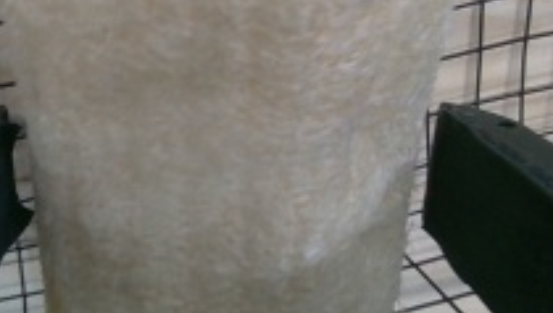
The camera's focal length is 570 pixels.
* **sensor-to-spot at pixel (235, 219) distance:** 7 centimetres
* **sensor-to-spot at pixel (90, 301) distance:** 7 centimetres
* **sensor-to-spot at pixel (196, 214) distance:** 7 centimetres
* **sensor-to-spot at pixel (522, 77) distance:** 16 centimetres
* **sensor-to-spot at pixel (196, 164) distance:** 7 centimetres
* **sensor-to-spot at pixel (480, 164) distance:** 9 centimetres
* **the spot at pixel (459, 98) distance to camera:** 15 centimetres
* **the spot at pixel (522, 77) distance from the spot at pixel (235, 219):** 12 centimetres
